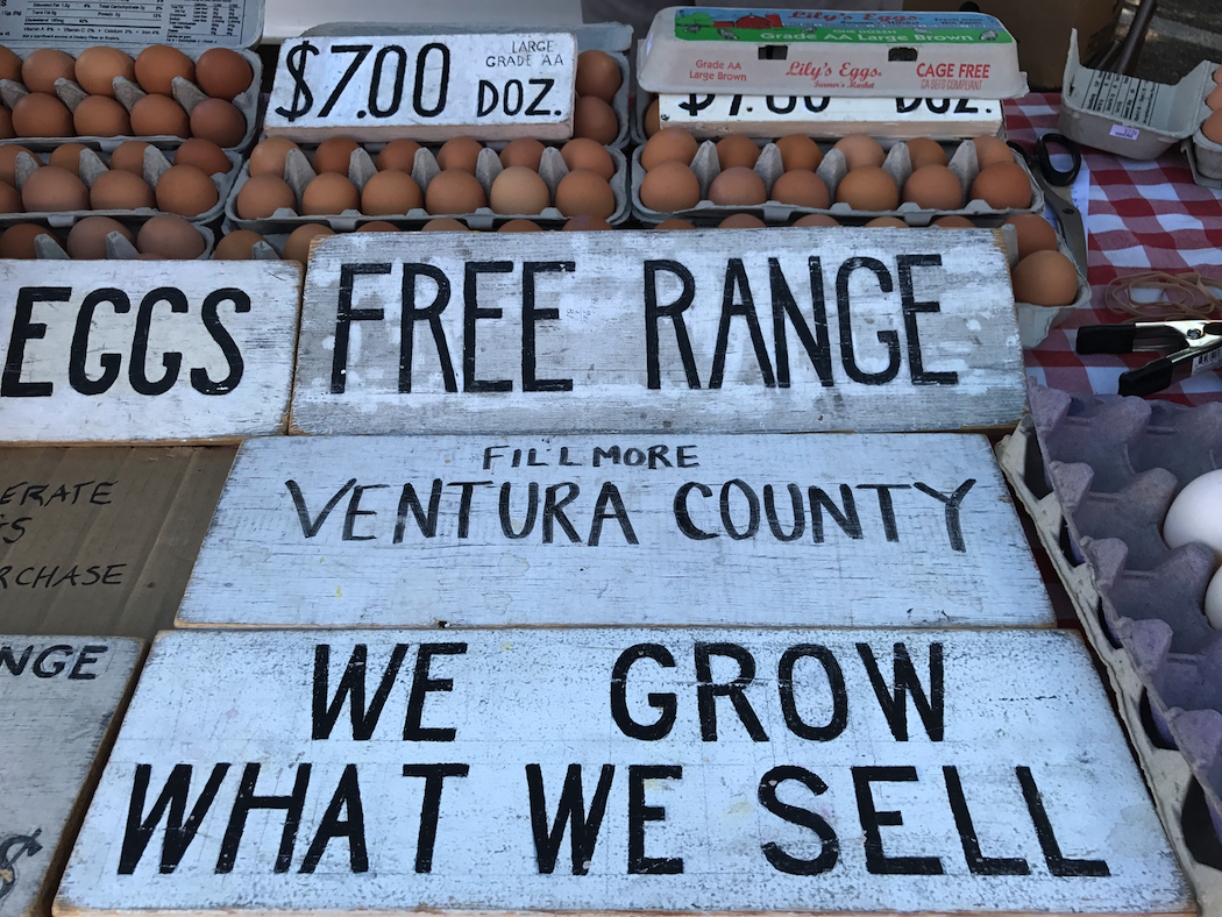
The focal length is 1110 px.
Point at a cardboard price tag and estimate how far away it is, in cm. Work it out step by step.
Location: (424, 86)
Opposite edges: (272, 91), (573, 80)
Size in pixels = √((573 − 272)² + (91 − 80)²) = 301 px
Actual size ≈ 22.7 cm
Depth = focal length × actual size ÷ size in pixels = 1110 × 22.7 ÷ 301 = 83.7 cm
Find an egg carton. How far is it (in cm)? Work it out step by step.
Location: (423, 177)
Opposite edges: (225, 203), (625, 185)
Size in pixels = √((625 − 225)² + (203 − 185)²) = 400 px
Actual size ≈ 28.9 cm
Depth = focal length × actual size ÷ size in pixels = 1110 × 28.9 ÷ 400 = 80.2 cm
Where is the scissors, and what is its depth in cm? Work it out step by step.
Location: (1058, 187)
Opposite edges: (1041, 137), (1085, 269)
Size in pixels = √((1085 − 1041)² + (269 − 137)²) = 139 px
Actual size ≈ 10.7 cm
Depth = focal length × actual size ÷ size in pixels = 1110 × 10.7 ÷ 139 = 85.4 cm
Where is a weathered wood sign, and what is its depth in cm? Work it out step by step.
Location: (618, 532)
Opposite edges: (210, 532), (1022, 532)
Size in pixels = 1022 − 210 = 812 px
Actual size ≈ 43.4 cm
Depth = focal length × actual size ÷ size in pixels = 1110 × 43.4 ÷ 812 = 59.3 cm
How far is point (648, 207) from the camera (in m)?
0.790
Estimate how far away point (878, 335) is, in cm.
65.9
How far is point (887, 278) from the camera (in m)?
0.673
